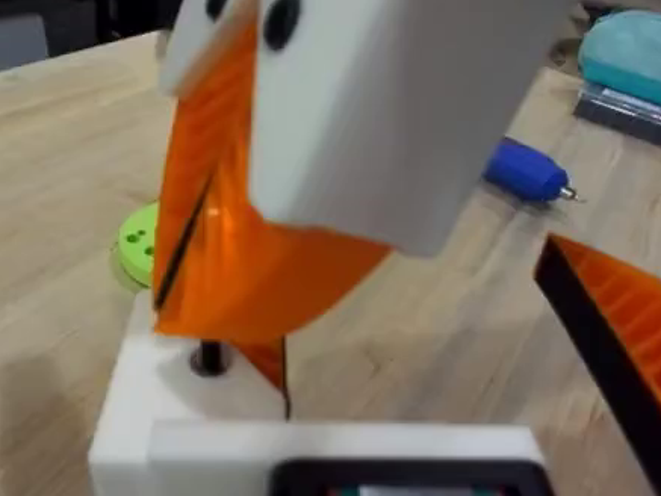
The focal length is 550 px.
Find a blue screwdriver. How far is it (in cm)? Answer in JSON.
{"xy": [524, 171], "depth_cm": 52.3}
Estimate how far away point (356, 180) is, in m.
0.093
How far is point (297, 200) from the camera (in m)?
0.092
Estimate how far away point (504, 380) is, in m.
0.364
